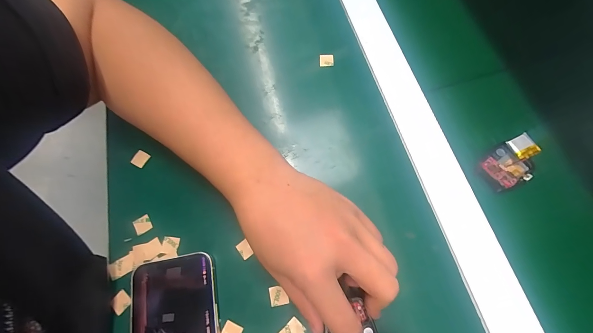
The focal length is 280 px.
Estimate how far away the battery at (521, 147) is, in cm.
25.6
